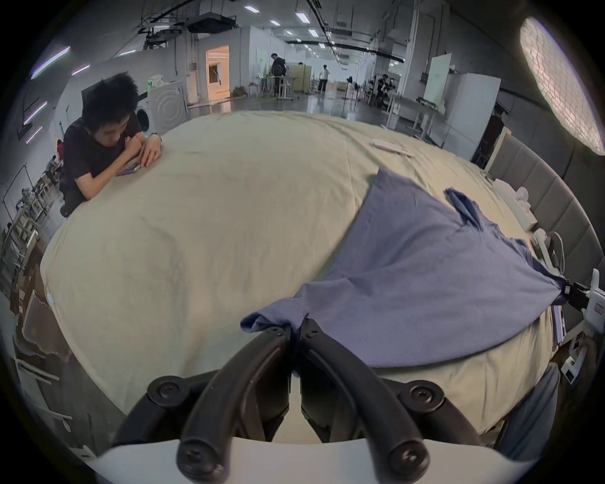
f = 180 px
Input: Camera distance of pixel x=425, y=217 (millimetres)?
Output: ~269mm
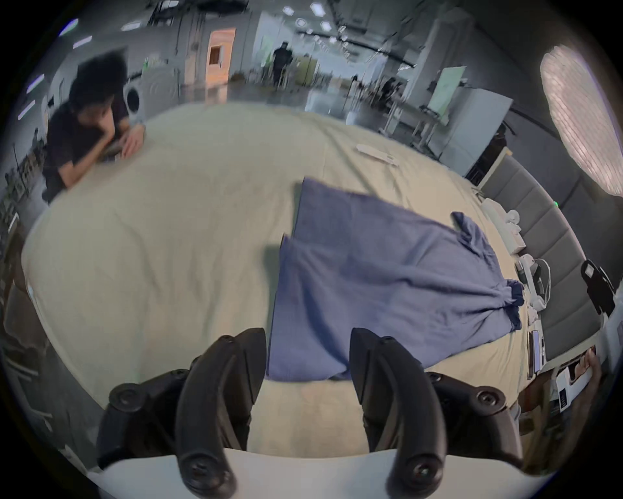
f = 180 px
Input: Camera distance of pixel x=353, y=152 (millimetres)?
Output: ~513mm
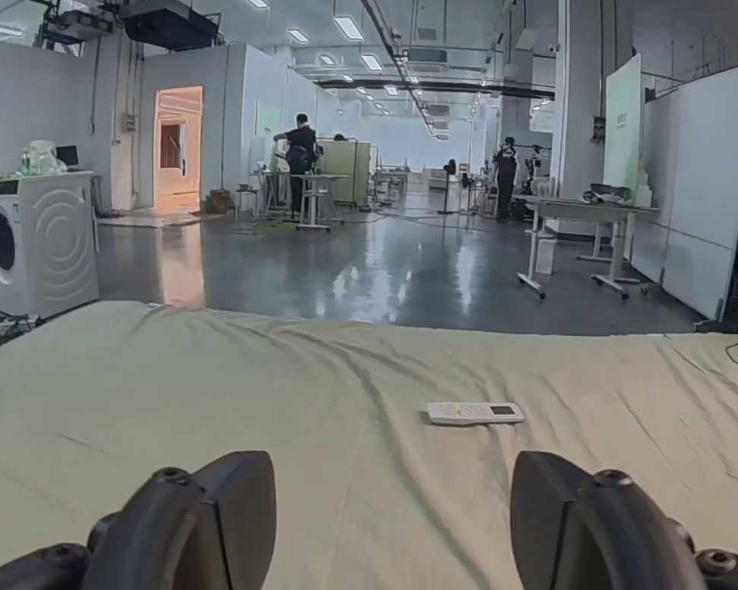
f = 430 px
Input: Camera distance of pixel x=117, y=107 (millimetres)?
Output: ~6145mm
